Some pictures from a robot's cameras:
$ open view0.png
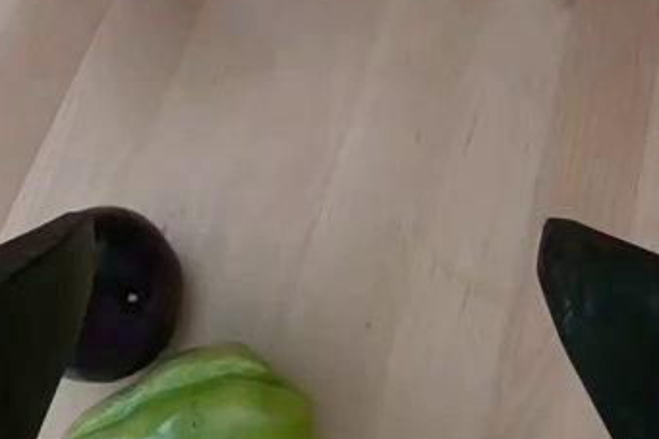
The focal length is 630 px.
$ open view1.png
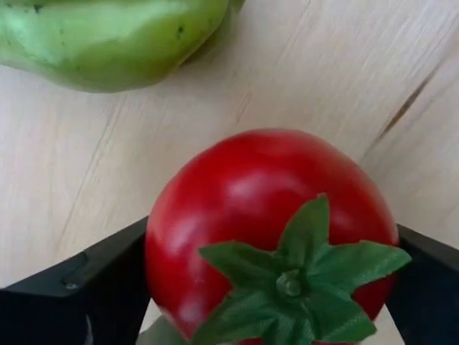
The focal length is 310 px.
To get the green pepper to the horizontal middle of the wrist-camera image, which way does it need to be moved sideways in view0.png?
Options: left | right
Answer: right
